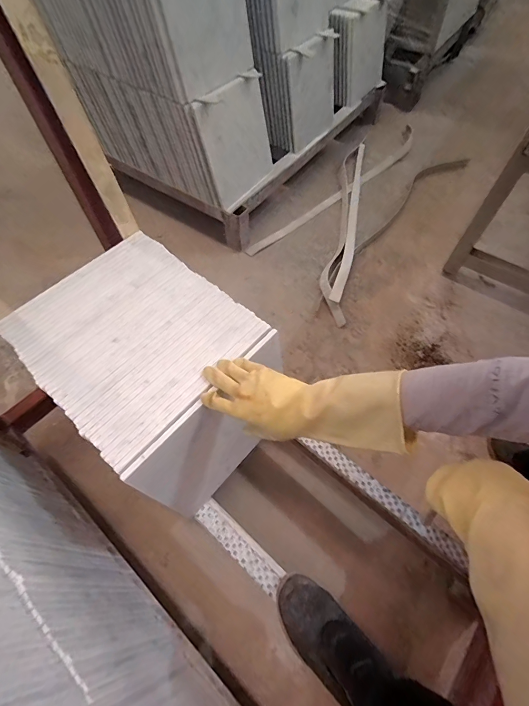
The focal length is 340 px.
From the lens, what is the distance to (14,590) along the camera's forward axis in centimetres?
38.5

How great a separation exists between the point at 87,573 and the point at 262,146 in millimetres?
1267

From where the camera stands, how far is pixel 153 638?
1.774 feet

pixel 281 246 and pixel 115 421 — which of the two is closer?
pixel 115 421

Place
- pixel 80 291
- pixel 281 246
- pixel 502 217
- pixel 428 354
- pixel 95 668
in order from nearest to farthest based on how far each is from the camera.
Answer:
1. pixel 95 668
2. pixel 80 291
3. pixel 428 354
4. pixel 281 246
5. pixel 502 217

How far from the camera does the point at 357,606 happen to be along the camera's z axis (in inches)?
29.36

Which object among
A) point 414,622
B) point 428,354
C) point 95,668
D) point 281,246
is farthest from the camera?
point 281,246

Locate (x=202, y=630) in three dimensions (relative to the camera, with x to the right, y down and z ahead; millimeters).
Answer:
(-128, 581, 740)

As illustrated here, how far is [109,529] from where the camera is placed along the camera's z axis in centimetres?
83.2

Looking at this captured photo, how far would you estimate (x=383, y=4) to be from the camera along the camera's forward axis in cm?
137.7

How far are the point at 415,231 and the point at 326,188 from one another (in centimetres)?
43.9

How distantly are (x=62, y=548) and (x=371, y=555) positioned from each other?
63.2 cm

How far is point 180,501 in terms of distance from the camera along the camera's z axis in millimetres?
591

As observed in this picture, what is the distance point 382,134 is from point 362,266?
925mm

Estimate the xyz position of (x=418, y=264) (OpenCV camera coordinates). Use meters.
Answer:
(0.567, -0.330, 1.232)

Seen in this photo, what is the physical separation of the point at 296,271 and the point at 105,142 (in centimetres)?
81.5

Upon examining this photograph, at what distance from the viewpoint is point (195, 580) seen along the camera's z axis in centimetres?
78.5

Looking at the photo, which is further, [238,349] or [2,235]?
[2,235]

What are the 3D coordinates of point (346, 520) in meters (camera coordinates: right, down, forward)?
(0.201, 0.405, 0.838)

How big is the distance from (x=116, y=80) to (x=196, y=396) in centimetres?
105.4

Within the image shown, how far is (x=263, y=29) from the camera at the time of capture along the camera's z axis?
1017mm

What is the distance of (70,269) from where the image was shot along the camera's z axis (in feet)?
4.14

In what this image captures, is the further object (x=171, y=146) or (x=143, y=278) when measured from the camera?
(x=171, y=146)
